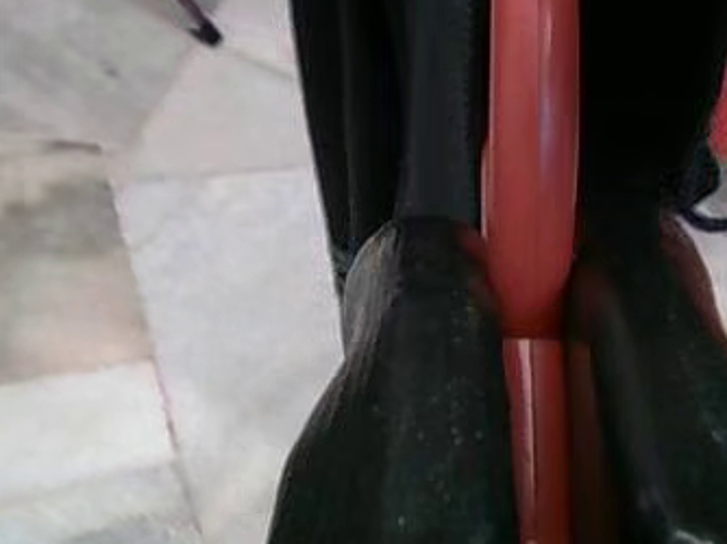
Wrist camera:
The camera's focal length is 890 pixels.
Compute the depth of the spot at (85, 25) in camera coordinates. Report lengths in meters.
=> 1.161 m
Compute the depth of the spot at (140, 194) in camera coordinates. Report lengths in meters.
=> 1.033 m
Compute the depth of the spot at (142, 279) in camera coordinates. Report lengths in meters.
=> 0.982 m
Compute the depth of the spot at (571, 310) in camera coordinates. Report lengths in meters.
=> 0.078 m
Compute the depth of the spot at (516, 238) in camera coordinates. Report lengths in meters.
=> 0.081 m
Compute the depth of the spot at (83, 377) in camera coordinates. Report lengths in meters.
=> 0.937 m
